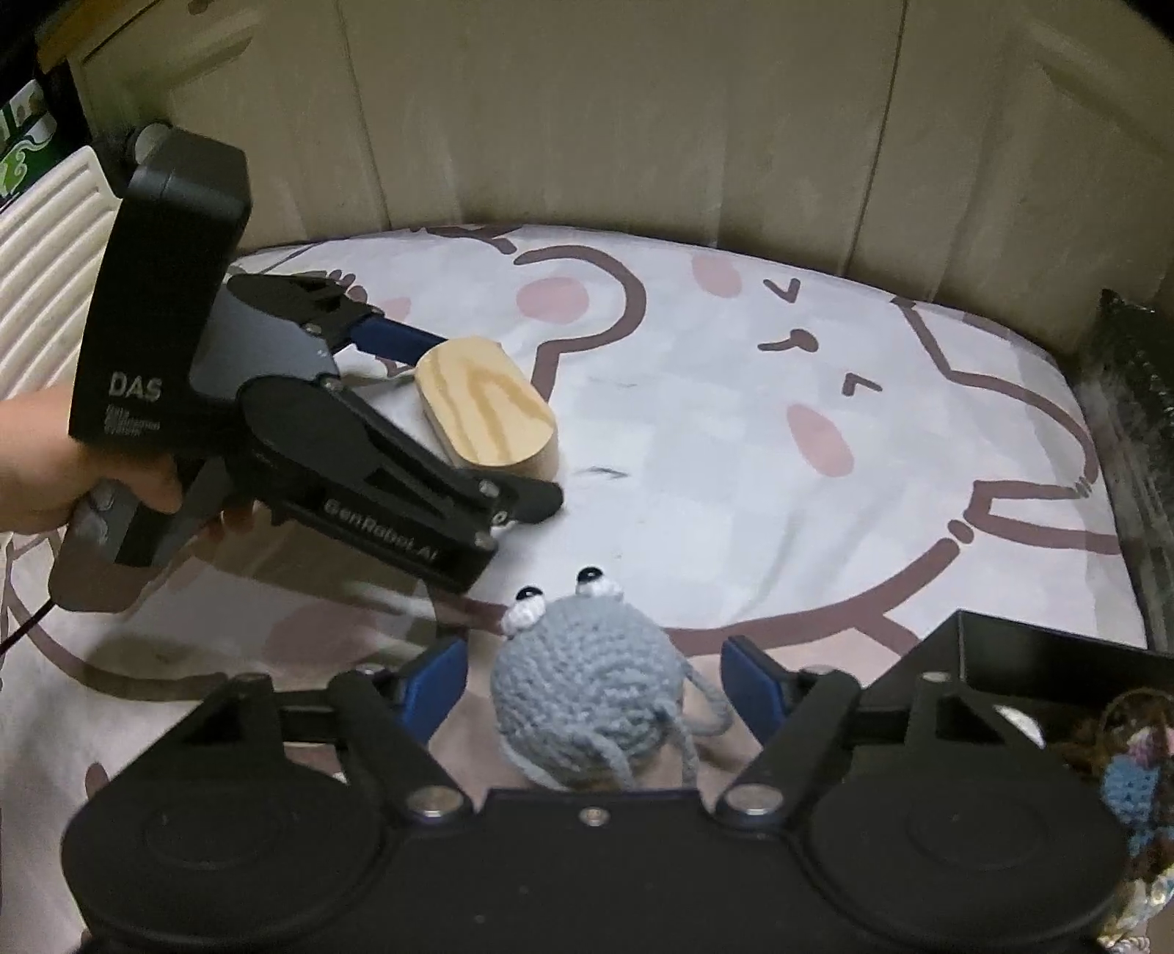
Taking the top-left corner as the origin, which would have the maximum y pixel coordinate, the oval wooden block at (491, 419) or the grey crocheted toy?
Answer: The grey crocheted toy.
A helper must lay a rope straight from the camera to one object. Which requires the shortest rope, the grey crocheted toy or the oval wooden block at (491, 419)?
Answer: The grey crocheted toy.
Considering only the grey crocheted toy and the oval wooden block at (491, 419), is the grey crocheted toy in the foreground or the background?
Answer: The foreground.
